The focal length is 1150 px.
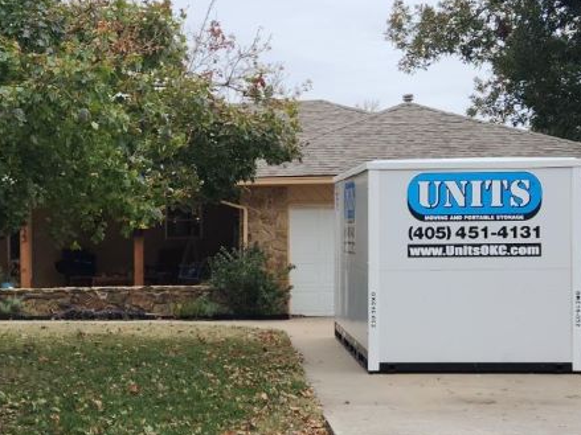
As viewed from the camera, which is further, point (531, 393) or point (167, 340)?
point (167, 340)

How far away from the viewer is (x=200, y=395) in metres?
11.6

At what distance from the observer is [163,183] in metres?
14.0

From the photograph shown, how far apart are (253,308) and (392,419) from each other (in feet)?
36.6

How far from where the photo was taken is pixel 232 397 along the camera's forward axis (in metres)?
11.5

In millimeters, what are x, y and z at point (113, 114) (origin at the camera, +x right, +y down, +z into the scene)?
(-1494, -870, 9620)

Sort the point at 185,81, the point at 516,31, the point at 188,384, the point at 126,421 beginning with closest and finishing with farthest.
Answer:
1. the point at 126,421
2. the point at 188,384
3. the point at 185,81
4. the point at 516,31

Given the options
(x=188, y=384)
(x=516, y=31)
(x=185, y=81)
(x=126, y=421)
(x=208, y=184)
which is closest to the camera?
(x=126, y=421)

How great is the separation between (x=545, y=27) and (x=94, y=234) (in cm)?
1947

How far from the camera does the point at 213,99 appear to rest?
60.4 ft

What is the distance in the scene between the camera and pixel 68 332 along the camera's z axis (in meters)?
17.7

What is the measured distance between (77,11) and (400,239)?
4.18 meters

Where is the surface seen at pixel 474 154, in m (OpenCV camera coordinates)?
(3.38, -1.17, 21.84)

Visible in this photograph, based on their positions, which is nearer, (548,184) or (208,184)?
(548,184)

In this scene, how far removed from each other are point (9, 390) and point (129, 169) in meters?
2.71

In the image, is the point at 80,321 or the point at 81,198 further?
the point at 80,321

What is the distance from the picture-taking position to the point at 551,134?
1259 inches

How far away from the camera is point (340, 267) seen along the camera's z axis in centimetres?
1607

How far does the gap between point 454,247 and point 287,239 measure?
9.26 meters

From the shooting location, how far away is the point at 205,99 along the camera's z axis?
17.5 metres

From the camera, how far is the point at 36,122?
9266mm

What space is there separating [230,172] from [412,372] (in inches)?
279

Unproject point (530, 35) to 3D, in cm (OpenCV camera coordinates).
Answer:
(616, -473, 3081)
